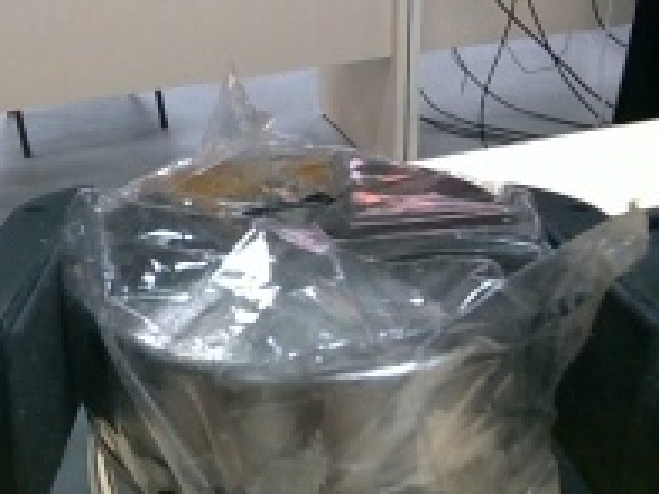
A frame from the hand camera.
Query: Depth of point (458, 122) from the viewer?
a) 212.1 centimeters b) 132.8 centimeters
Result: a
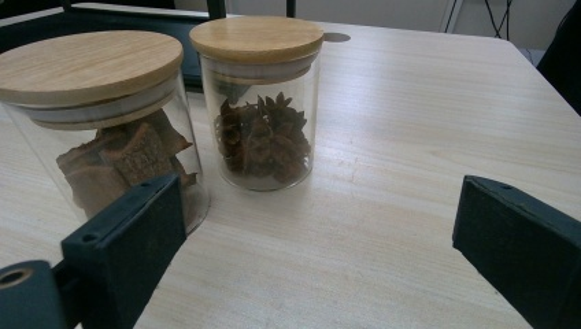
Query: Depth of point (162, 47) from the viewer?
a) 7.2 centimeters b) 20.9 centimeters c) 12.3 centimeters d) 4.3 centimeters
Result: c
